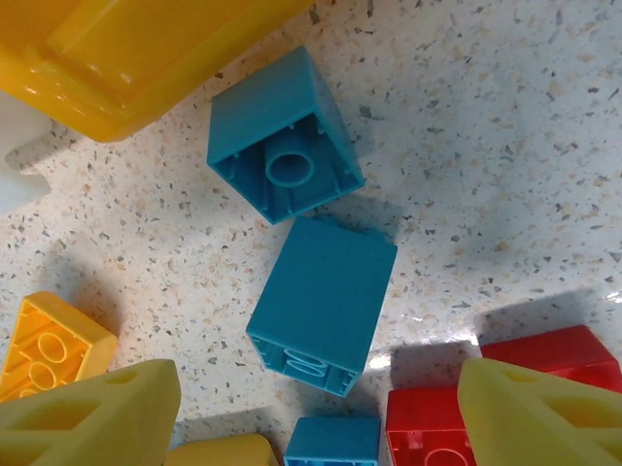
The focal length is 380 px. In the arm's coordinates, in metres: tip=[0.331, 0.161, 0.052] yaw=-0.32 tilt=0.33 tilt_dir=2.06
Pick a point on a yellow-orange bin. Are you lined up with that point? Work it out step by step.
Yellow-orange bin: at (127, 58)
Where the gripper would land: (320, 372)
Error right in the image ≈ -0.043 m
Error up in the image ≈ 0.074 m
Image right, in the arm's axes = (cos(yaw), sin(yaw)) = (cos(-0.32), sin(-0.32)) = (0.949, -0.315)
Image up, in the arm's axes = (-sin(yaw), cos(yaw)) = (0.315, 0.949)
Move = error right * image right + error up * image up = -0.043 * (0.949, -0.315) + 0.074 * (0.315, 0.949) = (-0.017, 0.084) m
Target = tip + move = (0.331, 0.161) + (-0.017, 0.084) = (0.314, 0.245) m
Distance to move = sqrt((-0.017)^2 + 0.084^2) = 0.086 m
Lined up (within 0.02 m)? 0.086 >= 0.02, so no
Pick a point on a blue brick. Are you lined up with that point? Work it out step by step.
Blue brick: at (321, 304)
Where the gripper would land: (320, 372)
Error right in the image ≈ -0.003 m
Error up in the image ≈ 0.014 m
Image right, in the arm's axes = (cos(yaw), sin(yaw)) = (cos(-0.32), sin(-0.32)) = (0.949, -0.315)
Image up, in the arm's axes = (-sin(yaw), cos(yaw)) = (0.315, 0.949)
Move = error right * image right + error up * image up = -0.003 * (0.949, -0.315) + 0.014 * (0.315, 0.949) = (0.002, 0.014) m
Target = tip + move = (0.331, 0.161) + (0.002, 0.014) = (0.333, 0.175) m
Distance to move = sqrt(0.002^2 + 0.014^2) = 0.014 m
Lined up (within 0.02 m)? 0.014 < 0.02, so yes
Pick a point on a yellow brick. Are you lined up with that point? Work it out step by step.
Yellow brick: at (44, 354)
Where the gripper would land: (320, 372)
Error right in the image ≈ -0.113 m
Error up in the image ≈ -0.022 m (measured parallel to the ground, though from here the point appears above the landing spot)
Image right, in the arm's axes = (cos(yaw), sin(yaw)) = (cos(-0.32), sin(-0.32)) = (0.949, -0.315)
Image up, in the arm's axes = (-sin(yaw), cos(yaw)) = (0.315, 0.949)
Move = error right * image right + error up * image up = -0.113 * (0.949, -0.315) + (-0.022) * (0.315, 0.949) = (-0.114, 0.015) m
Target = tip + move = (0.331, 0.161) + (-0.114, 0.015) = (0.217, 0.176) m
Distance to move = sqrt((-0.114)^2 + 0.015^2) = 0.115 m
Lined up (within 0.02 m)? 0.115 >= 0.02, so no
